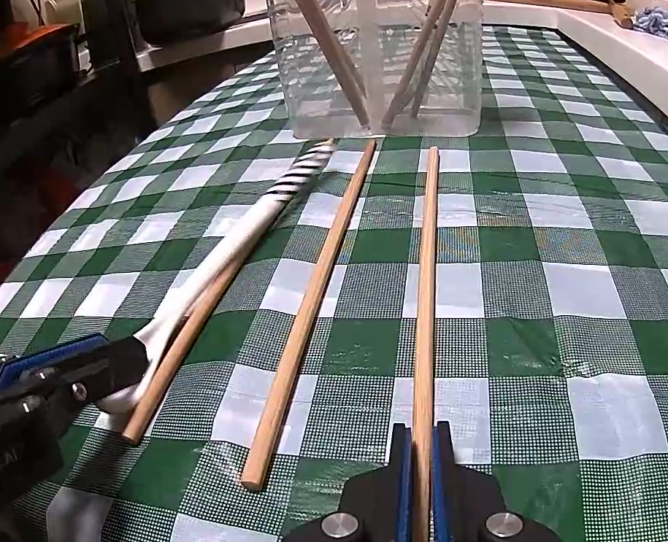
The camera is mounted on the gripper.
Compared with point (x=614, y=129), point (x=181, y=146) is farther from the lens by 3.8 inches.
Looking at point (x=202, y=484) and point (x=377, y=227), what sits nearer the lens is point (x=202, y=484).
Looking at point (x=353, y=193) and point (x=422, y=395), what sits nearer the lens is point (x=422, y=395).
